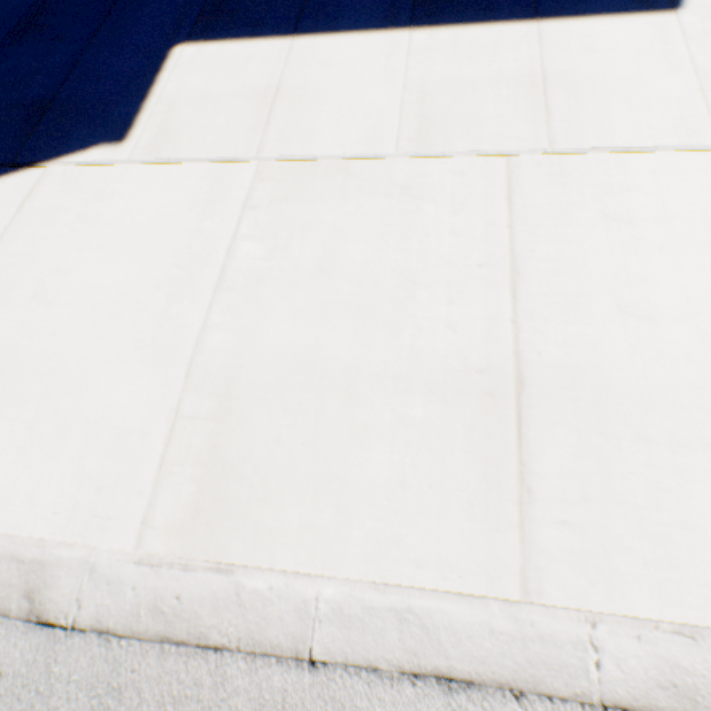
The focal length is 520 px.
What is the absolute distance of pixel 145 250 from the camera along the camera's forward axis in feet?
13.5

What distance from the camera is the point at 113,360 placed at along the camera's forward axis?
3.63 metres

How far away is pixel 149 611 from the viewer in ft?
9.48

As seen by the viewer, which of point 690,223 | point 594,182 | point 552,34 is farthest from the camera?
point 552,34

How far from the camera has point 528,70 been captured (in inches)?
178

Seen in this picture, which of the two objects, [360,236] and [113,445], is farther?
[360,236]

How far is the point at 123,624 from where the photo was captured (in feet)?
9.46

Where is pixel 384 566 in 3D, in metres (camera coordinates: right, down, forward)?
(0.16, 1.10, 2.81)

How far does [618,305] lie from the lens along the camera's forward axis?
325 cm

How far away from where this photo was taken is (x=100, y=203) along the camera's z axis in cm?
449

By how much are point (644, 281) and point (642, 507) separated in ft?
4.79

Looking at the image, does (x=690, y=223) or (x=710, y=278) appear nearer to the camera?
(x=710, y=278)

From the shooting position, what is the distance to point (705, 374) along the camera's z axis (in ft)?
9.73

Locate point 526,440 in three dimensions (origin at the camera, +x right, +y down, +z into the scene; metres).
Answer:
(0.98, 0.48, 2.96)

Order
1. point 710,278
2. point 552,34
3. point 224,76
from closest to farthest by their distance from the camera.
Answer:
point 710,278 < point 552,34 < point 224,76

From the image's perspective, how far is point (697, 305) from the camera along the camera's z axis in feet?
10.4

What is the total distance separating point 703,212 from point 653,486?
2054 mm

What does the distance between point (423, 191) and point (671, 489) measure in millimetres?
2637

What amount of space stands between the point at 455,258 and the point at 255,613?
2.52 meters

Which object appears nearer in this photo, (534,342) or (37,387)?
(534,342)

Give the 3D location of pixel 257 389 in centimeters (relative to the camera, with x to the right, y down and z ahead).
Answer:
(-63, 20, 335)

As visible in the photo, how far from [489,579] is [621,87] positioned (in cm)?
410

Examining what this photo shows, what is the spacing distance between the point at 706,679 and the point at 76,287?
4.54 m
